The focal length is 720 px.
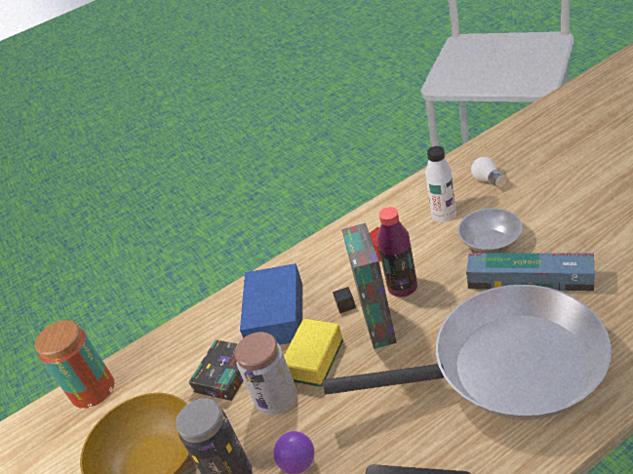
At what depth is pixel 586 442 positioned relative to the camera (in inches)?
36.25

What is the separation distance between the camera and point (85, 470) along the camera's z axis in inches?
39.62

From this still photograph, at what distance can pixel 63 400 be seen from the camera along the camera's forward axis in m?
1.182

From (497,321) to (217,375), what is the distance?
442mm

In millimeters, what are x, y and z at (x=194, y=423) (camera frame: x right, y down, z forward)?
(-153, 235, 900)

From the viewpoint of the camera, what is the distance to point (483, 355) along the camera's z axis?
1.058 m

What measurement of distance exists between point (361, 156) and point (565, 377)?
2047mm

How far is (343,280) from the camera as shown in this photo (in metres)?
1.253

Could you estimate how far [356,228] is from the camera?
3.517 ft

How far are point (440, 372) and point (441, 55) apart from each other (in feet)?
5.699

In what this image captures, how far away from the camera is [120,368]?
1.210 meters

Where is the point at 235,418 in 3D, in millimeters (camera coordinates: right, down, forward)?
(-122, 274, 1075)

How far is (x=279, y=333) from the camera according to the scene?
1151 millimetres

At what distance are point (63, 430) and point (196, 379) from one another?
22.8cm

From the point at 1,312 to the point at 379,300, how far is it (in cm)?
208.6

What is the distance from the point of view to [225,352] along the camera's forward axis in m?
1.144

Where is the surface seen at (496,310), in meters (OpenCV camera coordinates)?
(0.280, 0.114, 1.104)

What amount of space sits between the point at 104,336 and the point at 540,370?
1.801m
